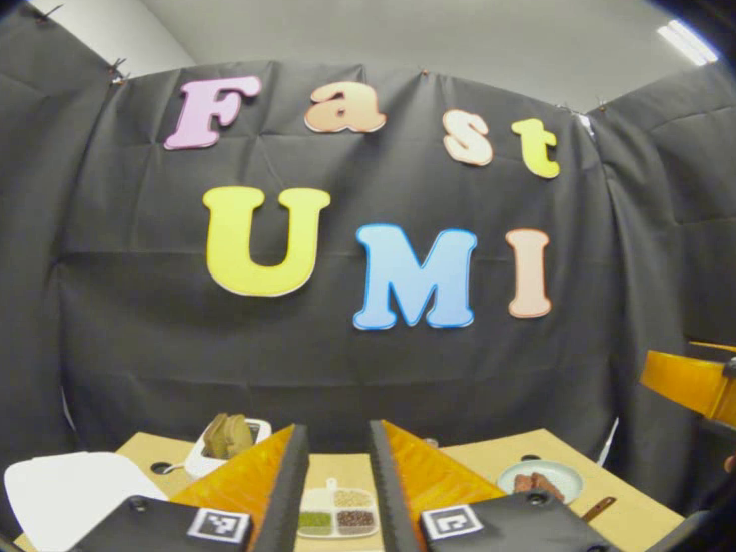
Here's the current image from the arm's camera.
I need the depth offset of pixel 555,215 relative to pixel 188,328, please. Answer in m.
0.205
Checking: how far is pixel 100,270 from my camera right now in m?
0.724
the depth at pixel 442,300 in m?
0.931
